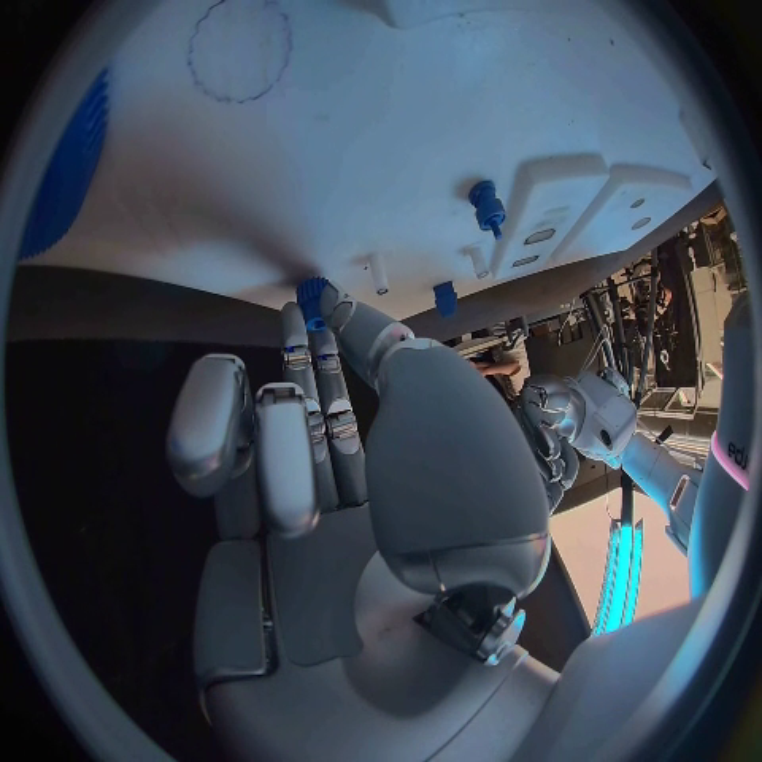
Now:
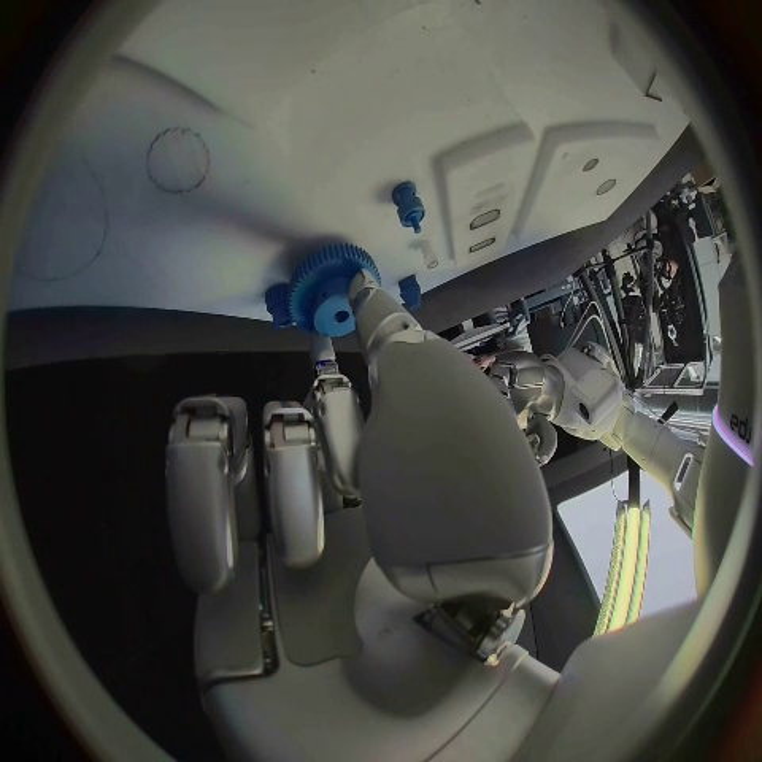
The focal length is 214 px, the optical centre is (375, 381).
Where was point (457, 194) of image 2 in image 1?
[531, 208]
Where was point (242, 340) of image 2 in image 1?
[252, 333]
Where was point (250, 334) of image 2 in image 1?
[262, 326]
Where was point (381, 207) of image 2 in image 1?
[455, 203]
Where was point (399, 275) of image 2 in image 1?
[436, 280]
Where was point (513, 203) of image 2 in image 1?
[568, 226]
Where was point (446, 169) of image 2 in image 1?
[533, 181]
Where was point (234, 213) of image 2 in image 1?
[291, 159]
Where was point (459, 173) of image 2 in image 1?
[541, 188]
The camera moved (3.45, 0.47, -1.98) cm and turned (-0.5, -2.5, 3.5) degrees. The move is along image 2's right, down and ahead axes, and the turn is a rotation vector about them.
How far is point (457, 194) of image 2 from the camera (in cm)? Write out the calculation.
In image 1: (531, 208)
Lens distortion: too large to triangulate
Depth by eye ≈ 9.6 cm
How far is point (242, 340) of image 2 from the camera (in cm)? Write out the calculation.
In image 1: (252, 333)
Lens distortion: too large to triangulate
Depth by eye ≈ 20.3 cm
